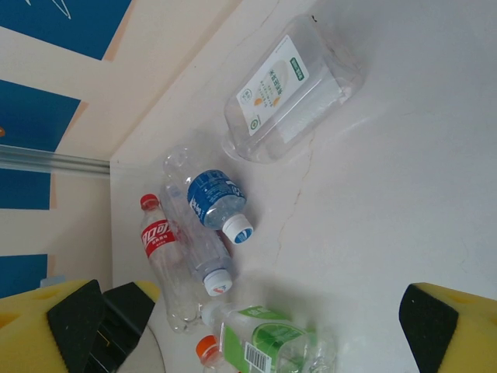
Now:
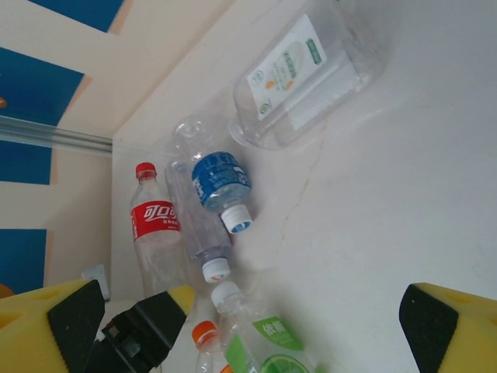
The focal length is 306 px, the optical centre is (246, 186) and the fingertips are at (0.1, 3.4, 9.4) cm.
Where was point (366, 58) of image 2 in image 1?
[347, 72]
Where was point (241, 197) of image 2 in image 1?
[237, 209]
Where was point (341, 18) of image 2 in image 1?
[320, 37]
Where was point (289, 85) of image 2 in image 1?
[276, 101]
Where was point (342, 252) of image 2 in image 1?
[338, 257]
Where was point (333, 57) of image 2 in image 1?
[315, 73]
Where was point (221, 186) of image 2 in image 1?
[217, 200]
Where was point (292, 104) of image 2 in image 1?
[280, 119]
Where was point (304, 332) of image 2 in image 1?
[306, 338]
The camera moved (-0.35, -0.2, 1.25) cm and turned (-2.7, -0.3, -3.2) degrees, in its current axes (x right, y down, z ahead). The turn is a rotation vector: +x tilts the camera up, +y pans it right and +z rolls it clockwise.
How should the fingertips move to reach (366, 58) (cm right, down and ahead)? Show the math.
Match in image 1: (347, 72)
Lens distortion: small
With the camera's turn undone = (347, 72) rotated by (2.7, 0.3, 3.2) degrees = (357, 61)
Parallax in x = 357 - 366 = -9 px, too small to triangulate
Estimated depth ≈ 25.3 cm
Right of the camera = (x - centre x) × depth / focal length = (366 - 246) × 25.3 / 306 = 9.9 cm
Down from the camera = (y - centre y) × depth / focal length = (58 - 186) × 25.3 / 306 = -10.6 cm
Offset = (right, down, depth) - fingertips = (9.9, -10.6, 25.3) - (0.1, 3.4, 9.4) = (9.8, -14.0, 15.9) cm
If I closed now, would that point be between the fingertips? no
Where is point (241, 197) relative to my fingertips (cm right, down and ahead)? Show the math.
Match in image 1: (237, 209)
Lens distortion: small
With the camera's turn undone = (237, 209) rotated by (2.7, 0.3, 3.2) degrees = (238, 194)
Parallax in x = 238 - 241 = -3 px, too small to triangulate
Estimated depth ≈ 36.0 cm
Right of the camera = (x - centre x) × depth / focal length = (241 - 246) × 36.0 / 306 = -0.6 cm
Down from the camera = (y - centre y) × depth / focal length = (197 - 186) × 36.0 / 306 = 1.3 cm
Offset = (right, down, depth) - fingertips = (-0.6, 1.3, 36.0) - (0.1, 3.4, 9.4) = (-0.7, -2.1, 26.6) cm
If I closed now, would that point be between the fingertips? no
